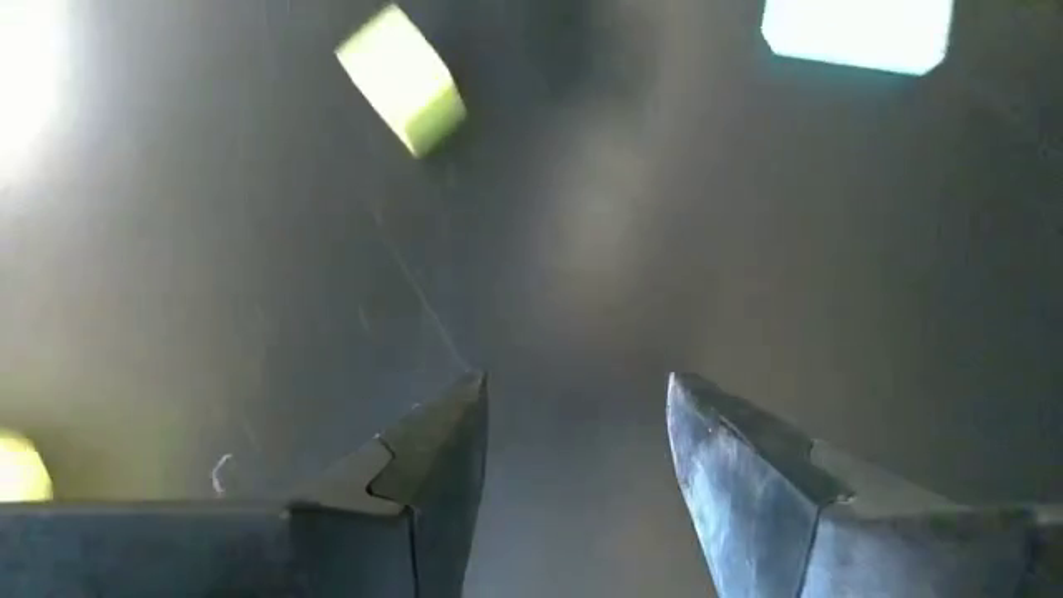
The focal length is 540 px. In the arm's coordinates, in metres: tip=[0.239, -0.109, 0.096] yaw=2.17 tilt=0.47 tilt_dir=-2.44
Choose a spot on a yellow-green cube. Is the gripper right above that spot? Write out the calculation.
Yellow-green cube: pixel (402, 78)
Where the gripper would land: (576, 384)
Offset right in the image ~ -0.064 m
Offset up in the image ~ 0.112 m
Image right, in the arm's axes = (cos(yaw), sin(yaw)) = (cos(2.17), sin(2.17)) = (-0.564, 0.826)
Image up, in the arm's axes = (-sin(yaw), cos(yaw)) = (-0.826, -0.564)
Move = offset right * image right + offset up * image up = -0.064 * (-0.564, 0.826) + 0.112 * (-0.826, -0.564) = (-0.056, -0.116) m
Goal = tip + move = (0.239, -0.109) + (-0.056, -0.116) = (0.183, -0.225) m
Distance to move = sqrt((-0.056)**2 + (-0.116)**2) = 0.129 m
Lined up (within 0.02 m)? 0.129 >= 0.02, so no
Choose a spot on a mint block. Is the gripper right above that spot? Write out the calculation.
Mint block: pixel (857, 34)
Where the gripper would land: (576, 384)
Offset right in the image ~ 0.112 m
Offset up in the image ~ 0.138 m
Image right, in the arm's axes = (cos(yaw), sin(yaw)) = (cos(2.17), sin(2.17)) = (-0.564, 0.826)
Image up, in the arm's axes = (-sin(yaw), cos(yaw)) = (-0.826, -0.564)
Move = offset right * image right + offset up * image up = 0.112 * (-0.564, 0.826) + 0.138 * (-0.826, -0.564) = (-0.177, 0.015) m
Goal = tip + move = (0.239, -0.109) + (-0.177, 0.015) = (0.062, -0.094) m
Distance to move = sqrt((-0.177)**2 + 0.015**2) = 0.178 m
Lined up (within 0.02 m)? 0.178 >= 0.02, so no
